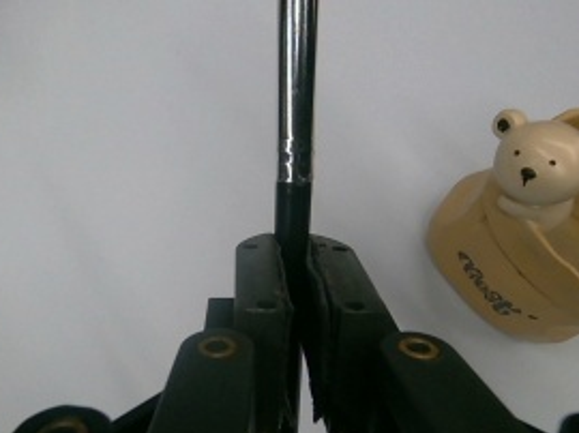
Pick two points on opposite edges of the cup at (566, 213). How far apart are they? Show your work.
Real span ≈ 9.1 cm
Opposite edges: (566, 112), (566, 339)
Span in the image = 339 - 112 = 227 px
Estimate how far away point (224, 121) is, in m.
0.26
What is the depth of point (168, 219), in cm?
24.7
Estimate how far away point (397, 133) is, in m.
0.26
